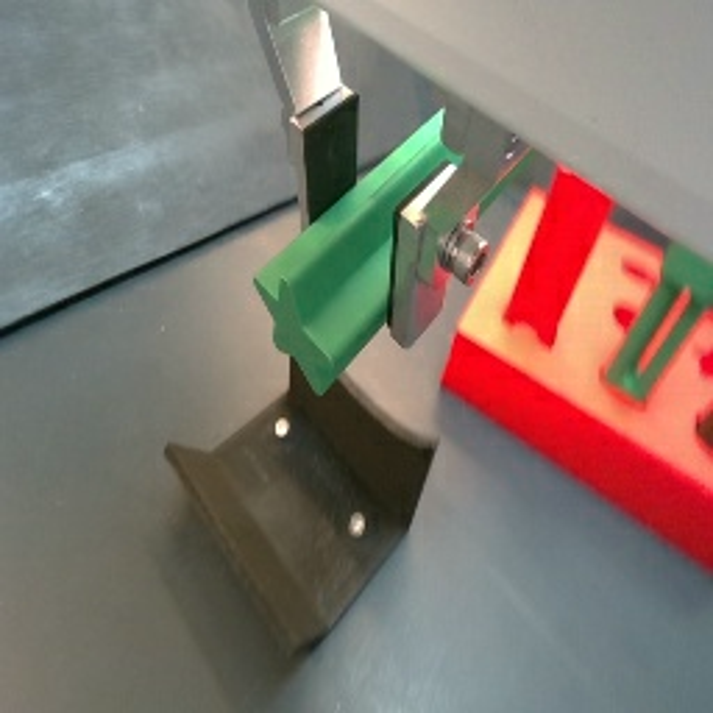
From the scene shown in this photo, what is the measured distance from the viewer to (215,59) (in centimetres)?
45.1

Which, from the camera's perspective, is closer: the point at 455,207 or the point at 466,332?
the point at 455,207

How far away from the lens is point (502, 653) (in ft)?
0.842

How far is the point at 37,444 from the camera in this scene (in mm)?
290

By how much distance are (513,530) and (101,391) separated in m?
0.307

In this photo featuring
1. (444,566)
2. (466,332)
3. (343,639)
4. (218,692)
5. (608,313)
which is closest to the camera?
(218,692)

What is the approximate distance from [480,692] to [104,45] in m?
0.484

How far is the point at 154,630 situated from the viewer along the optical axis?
0.782 ft

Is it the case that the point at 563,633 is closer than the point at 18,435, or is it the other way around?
the point at 563,633

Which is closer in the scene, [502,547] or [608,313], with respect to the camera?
[502,547]

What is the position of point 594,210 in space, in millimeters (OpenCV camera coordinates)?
(160, -71, 280)

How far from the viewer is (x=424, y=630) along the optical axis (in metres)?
0.258

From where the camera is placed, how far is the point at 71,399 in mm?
312

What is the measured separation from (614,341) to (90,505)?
39.6cm

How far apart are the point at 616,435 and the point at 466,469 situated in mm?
104

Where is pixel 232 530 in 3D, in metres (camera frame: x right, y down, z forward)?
(-0.065, 0.073, 0.243)

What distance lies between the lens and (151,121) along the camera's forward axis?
407mm

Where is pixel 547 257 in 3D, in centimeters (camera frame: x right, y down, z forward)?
(14.2, -5.3, 31.0)

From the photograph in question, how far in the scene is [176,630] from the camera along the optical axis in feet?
0.787

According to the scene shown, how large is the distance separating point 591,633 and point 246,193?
16.18 inches

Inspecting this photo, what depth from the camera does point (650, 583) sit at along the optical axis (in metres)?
0.294

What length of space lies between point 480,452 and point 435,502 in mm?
54

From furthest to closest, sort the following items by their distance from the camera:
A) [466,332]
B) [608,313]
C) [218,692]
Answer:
1. [608,313]
2. [466,332]
3. [218,692]
